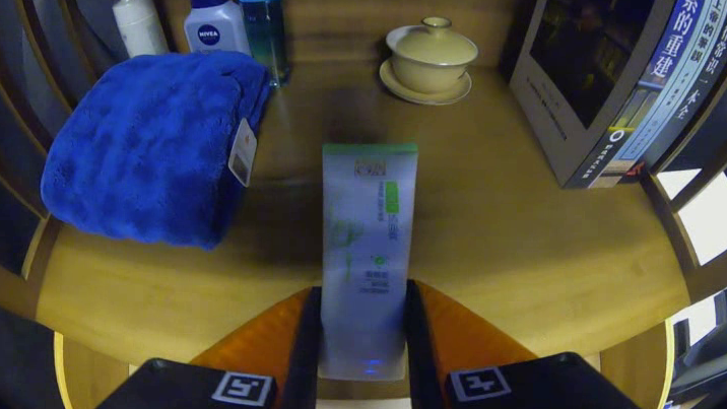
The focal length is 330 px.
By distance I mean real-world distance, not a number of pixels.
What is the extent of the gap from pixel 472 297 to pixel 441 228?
0.06 m

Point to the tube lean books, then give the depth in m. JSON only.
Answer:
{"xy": [635, 50], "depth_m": 0.136}

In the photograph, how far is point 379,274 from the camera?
0.13m

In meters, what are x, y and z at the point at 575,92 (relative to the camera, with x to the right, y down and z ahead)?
(0.175, -0.098, 0.217)

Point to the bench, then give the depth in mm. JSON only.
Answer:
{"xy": [518, 249], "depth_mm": 220}

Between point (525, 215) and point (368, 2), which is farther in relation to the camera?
point (368, 2)

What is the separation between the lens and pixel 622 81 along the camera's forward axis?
157 mm

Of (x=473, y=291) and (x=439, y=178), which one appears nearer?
(x=473, y=291)

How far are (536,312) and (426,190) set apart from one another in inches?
5.22

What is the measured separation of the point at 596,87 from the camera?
0.19 meters

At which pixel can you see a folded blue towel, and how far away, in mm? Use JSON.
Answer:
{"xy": [152, 148], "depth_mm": 192}

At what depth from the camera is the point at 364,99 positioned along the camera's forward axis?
1.044 ft

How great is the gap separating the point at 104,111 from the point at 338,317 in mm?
258

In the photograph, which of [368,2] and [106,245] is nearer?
[106,245]

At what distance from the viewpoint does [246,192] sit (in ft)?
0.80

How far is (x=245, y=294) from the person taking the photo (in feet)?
0.65

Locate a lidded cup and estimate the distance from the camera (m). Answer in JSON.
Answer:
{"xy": [430, 57], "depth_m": 0.255}

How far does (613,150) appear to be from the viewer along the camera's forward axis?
20.4 centimetres

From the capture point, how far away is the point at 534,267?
8.29 inches

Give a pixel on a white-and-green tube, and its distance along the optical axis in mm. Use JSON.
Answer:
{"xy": [367, 239], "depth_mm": 132}

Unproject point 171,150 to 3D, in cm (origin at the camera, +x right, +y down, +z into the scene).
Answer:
(-12.8, -3.7, 19.3)

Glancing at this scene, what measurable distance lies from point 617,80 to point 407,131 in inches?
7.39
